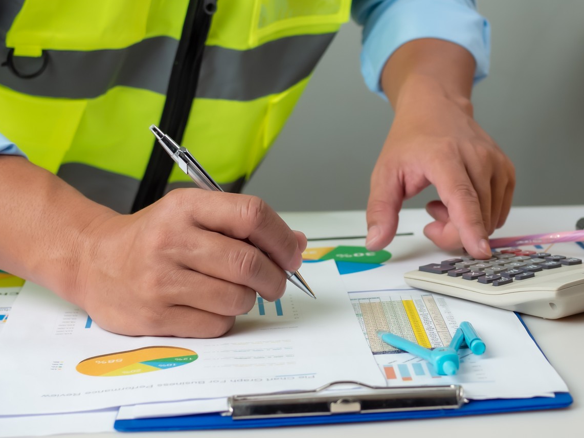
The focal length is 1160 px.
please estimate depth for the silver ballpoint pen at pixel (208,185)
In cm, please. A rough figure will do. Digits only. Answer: 69
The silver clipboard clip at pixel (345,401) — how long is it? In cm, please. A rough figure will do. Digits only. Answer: 11
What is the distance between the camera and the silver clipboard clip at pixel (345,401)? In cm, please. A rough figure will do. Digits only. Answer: 57
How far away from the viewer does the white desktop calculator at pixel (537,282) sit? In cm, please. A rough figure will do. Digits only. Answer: 67
